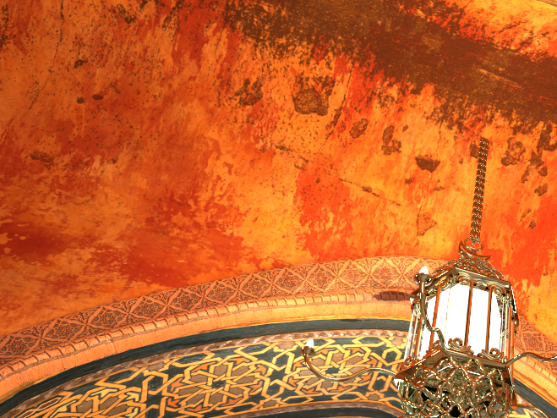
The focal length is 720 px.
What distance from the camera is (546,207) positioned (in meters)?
4.42

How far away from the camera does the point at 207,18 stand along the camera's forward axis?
4.47 metres

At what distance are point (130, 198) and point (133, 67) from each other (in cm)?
77

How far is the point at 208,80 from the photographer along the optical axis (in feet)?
15.1

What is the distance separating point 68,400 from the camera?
4001 mm

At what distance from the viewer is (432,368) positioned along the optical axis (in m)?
2.65

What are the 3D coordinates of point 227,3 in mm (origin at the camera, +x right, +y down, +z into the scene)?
(-275, -1144, 4372)

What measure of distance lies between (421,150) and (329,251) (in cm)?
84

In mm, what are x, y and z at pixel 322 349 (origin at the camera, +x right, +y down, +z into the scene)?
(270, 854, 4462)

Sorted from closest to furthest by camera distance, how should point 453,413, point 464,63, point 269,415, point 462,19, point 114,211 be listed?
point 453,413
point 462,19
point 464,63
point 114,211
point 269,415

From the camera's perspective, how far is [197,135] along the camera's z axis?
464cm

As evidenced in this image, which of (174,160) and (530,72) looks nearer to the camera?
(530,72)

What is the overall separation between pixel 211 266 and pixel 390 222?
107 cm

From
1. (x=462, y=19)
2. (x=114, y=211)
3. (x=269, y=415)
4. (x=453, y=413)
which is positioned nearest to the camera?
(x=453, y=413)

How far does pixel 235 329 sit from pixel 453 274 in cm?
153

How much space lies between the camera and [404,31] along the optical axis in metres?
4.09

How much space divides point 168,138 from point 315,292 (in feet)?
4.18

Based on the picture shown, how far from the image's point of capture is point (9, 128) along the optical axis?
4.68m

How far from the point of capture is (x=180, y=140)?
15.2 feet

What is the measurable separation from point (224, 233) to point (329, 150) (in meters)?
0.79

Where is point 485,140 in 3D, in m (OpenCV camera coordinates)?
(1.19, -0.42, 4.18)

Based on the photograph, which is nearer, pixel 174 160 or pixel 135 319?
pixel 135 319
